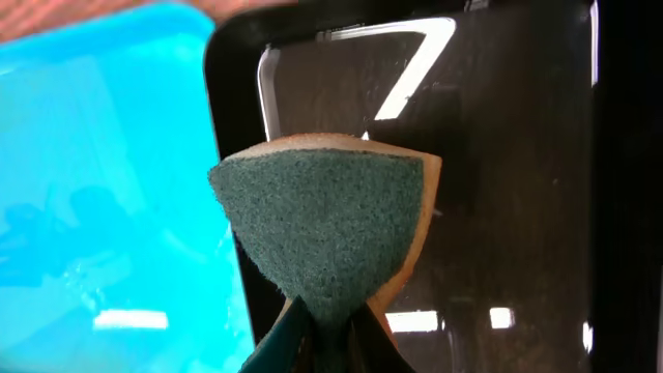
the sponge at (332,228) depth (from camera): 7.5 centimeters
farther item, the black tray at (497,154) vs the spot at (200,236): the spot at (200,236)
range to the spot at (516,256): 17.8 centimeters
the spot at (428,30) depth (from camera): 16.8 centimeters
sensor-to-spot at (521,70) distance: 16.0 centimeters
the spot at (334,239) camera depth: 7.5 centimeters
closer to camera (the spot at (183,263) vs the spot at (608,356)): the spot at (608,356)
